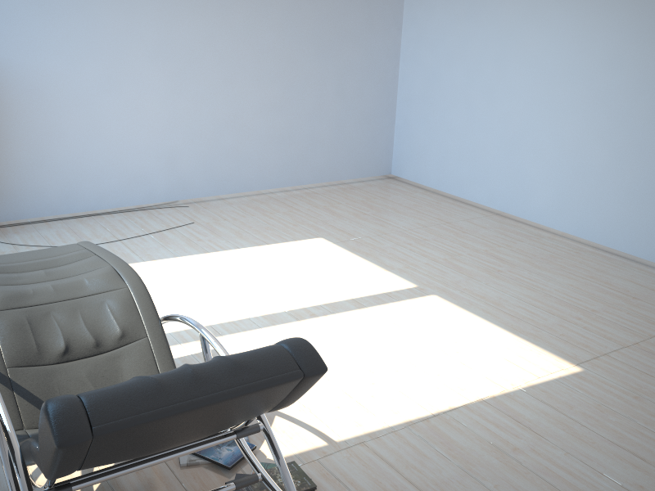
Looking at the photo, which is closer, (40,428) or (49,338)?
(40,428)

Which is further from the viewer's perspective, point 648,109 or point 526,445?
point 648,109

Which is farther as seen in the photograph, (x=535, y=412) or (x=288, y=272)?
(x=288, y=272)

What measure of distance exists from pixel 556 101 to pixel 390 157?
2267 millimetres

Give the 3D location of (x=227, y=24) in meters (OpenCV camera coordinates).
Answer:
(-0.90, -1.98, 6.55)

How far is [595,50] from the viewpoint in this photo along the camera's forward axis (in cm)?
582

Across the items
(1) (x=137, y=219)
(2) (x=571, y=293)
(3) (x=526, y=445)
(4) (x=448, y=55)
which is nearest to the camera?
(3) (x=526, y=445)

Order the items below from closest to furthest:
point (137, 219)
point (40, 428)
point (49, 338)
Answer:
point (40, 428)
point (49, 338)
point (137, 219)

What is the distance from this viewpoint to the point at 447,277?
5.26 metres

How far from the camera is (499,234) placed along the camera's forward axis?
632 centimetres

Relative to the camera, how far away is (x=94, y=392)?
175 centimetres

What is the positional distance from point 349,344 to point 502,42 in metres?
3.70

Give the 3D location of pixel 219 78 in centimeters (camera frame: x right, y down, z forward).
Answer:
(-98, -152, 666)

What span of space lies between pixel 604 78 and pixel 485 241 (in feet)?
5.19

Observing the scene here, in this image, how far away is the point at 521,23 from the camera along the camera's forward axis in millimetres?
6384

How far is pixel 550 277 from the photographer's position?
5.37 m

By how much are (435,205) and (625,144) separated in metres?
1.93

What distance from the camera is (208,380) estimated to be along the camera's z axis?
1854 mm

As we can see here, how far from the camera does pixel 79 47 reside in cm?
589

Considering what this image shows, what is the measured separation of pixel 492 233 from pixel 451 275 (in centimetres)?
119

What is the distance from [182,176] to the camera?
265 inches

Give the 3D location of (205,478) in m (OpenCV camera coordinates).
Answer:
(-0.50, 0.96, 2.95)

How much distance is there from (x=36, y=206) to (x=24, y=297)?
3.38 metres
